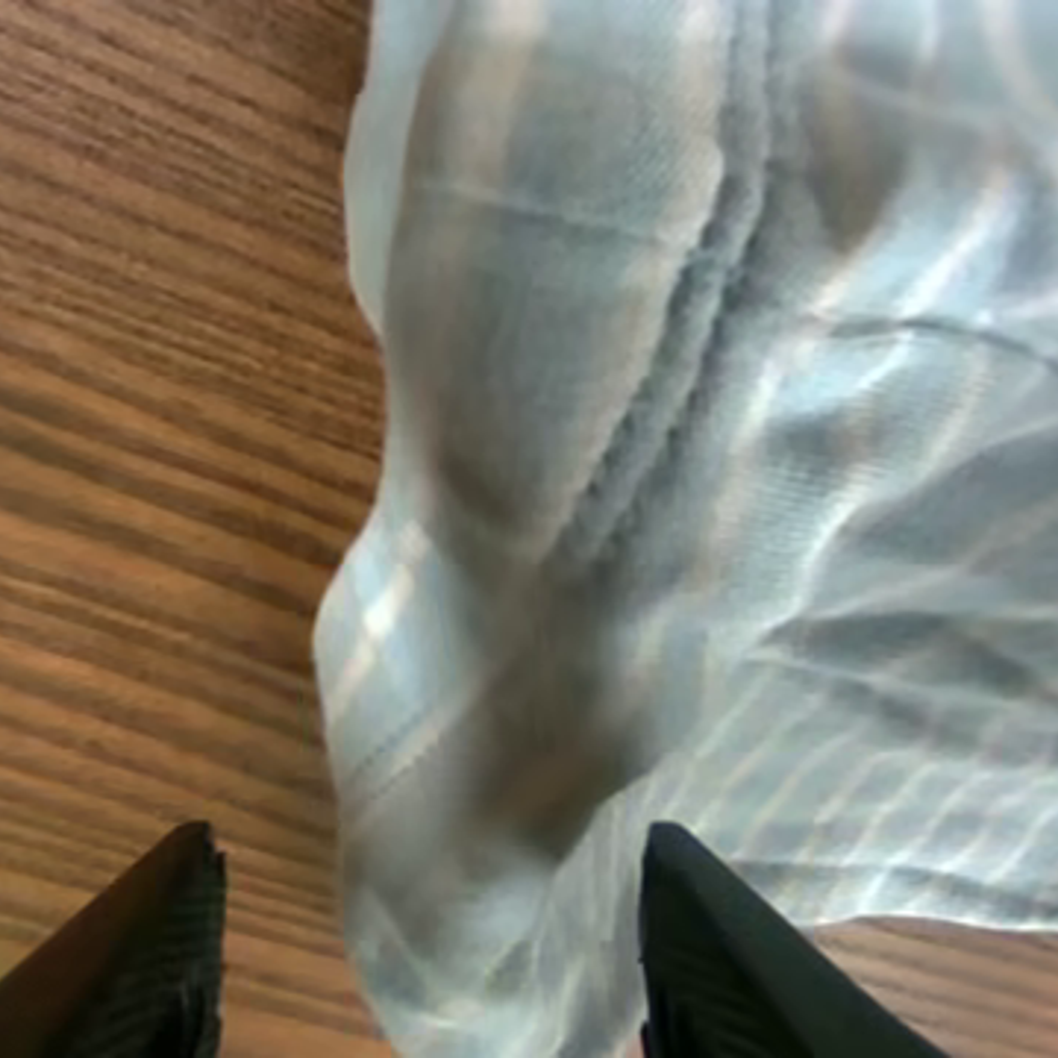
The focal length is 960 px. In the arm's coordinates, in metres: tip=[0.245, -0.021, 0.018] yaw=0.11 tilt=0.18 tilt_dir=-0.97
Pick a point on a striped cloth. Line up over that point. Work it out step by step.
Striped cloth: at (859, 571)
Where the gripper would land: (413, 659)
Error right in the picture: about 0.053 m
Error up in the picture: about 0.014 m
Picture right, in the arm's axes = (cos(yaw), sin(yaw)) = (cos(0.11), sin(0.11)) = (0.994, 0.110)
Picture up, in the arm's axes = (-sin(yaw), cos(yaw)) = (-0.110, 0.994)
Move = error right * picture right + error up * picture up = 0.053 * (0.994, 0.110) + 0.014 * (-0.110, 0.994) = (0.051, 0.020) m
Target = tip + move = (0.245, -0.021) + (0.051, 0.020) = (0.296, -0.001) m
Length of the move = sqrt(0.051^2 + 0.020^2) = 0.055 m
Lined up already (within 0.02 m)? 0.055 >= 0.02, so no
